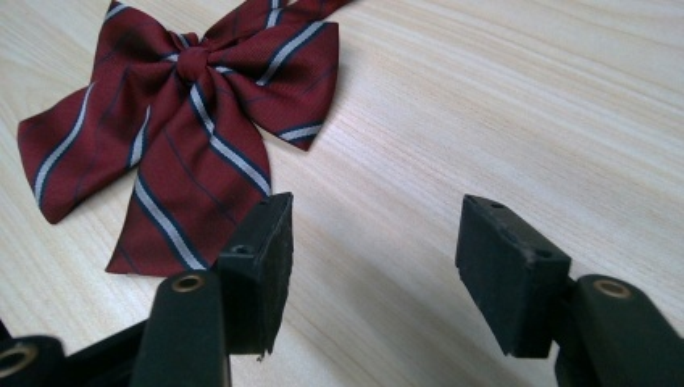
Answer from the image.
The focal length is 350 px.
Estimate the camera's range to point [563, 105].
Its depth is about 5.4 inches.
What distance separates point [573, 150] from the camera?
Point [573, 150] sits about 5.1 inches away.
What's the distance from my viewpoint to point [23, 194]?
6.4 inches or so.
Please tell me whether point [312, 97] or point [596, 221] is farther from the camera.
Point [312, 97] is further away.
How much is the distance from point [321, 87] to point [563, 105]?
~3.8 inches
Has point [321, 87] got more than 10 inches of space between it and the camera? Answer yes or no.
no
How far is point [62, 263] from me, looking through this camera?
Somewhere near 5.8 inches.
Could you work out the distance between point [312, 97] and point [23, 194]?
Close to 5.6 inches.
